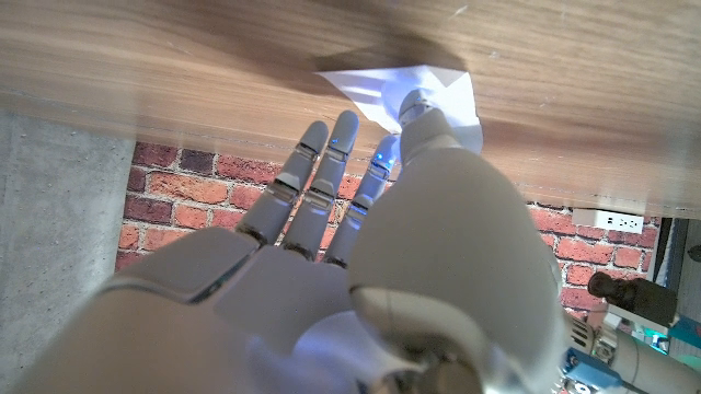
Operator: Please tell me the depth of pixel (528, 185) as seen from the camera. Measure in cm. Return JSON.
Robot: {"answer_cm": 44.0}
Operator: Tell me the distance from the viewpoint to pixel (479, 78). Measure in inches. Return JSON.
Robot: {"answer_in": 4.7}
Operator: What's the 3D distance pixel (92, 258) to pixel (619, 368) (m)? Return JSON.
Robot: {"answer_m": 0.997}
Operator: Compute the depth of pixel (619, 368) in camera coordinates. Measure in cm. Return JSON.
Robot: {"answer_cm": 16.8}
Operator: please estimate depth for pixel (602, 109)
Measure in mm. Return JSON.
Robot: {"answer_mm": 133}
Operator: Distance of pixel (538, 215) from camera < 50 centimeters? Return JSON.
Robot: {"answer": false}
